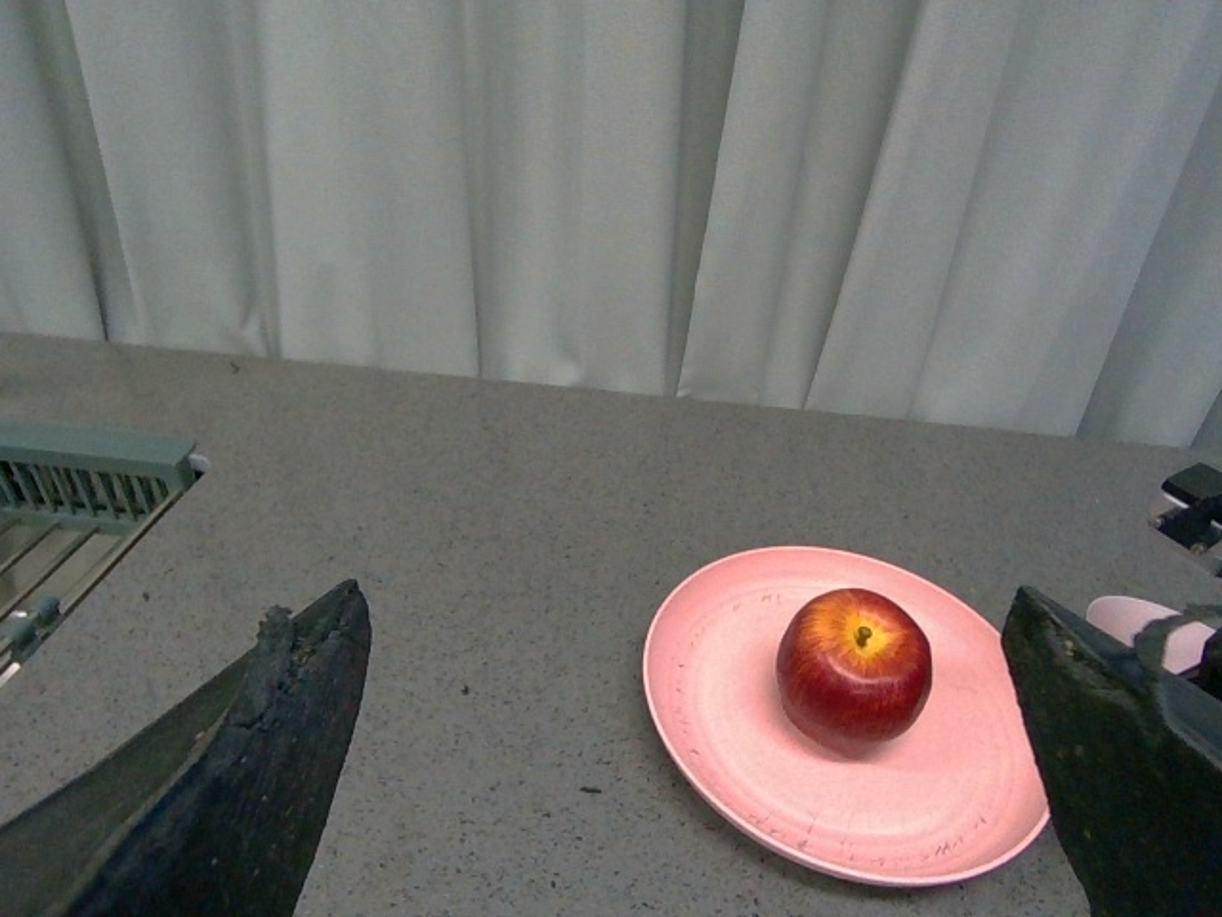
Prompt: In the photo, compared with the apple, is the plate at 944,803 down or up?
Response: down

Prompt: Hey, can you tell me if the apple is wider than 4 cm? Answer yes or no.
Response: yes

